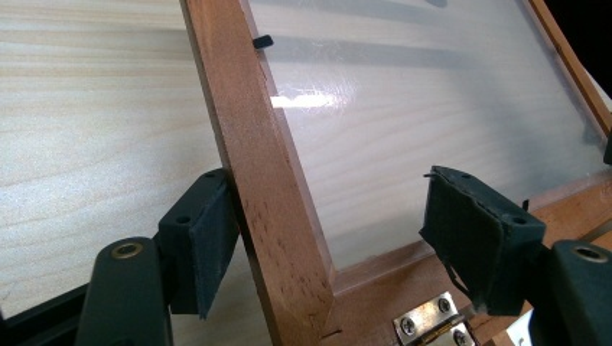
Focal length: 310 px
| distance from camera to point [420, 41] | 10.7 inches. |
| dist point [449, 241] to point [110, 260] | 3.2 inches. |
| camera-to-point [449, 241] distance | 3.3 inches. |
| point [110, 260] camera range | 2.4 inches. |
